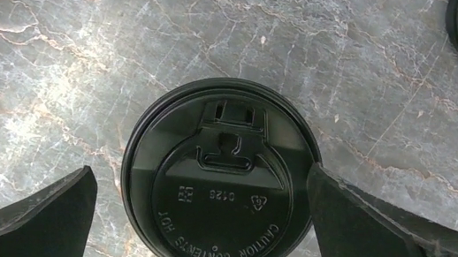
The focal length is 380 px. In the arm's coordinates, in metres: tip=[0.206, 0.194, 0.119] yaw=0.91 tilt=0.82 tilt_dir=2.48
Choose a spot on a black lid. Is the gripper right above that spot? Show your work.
Black lid: at (221, 155)
Where the gripper would land: (201, 173)
Error right in the picture ≈ 0.008 m
Error up in the picture ≈ 0.006 m
Picture right, in the arm's axes = (cos(yaw), sin(yaw)) = (cos(0.91), sin(0.91)) = (0.614, 0.790)
Picture up, in the arm's axes = (-sin(yaw), cos(yaw)) = (-0.790, 0.614)
Move = error right × picture right + error up × picture up = 0.008 × (0.614, 0.790) + 0.006 × (-0.790, 0.614) = (0.000, 0.010) m
Target = tip + move = (0.206, 0.194) + (0.000, 0.010) = (0.206, 0.204) m
Distance to move = √(0.000² + 0.010²) = 0.010 m
Lined up (within 0.02 m)? 0.010 < 0.02, so yes
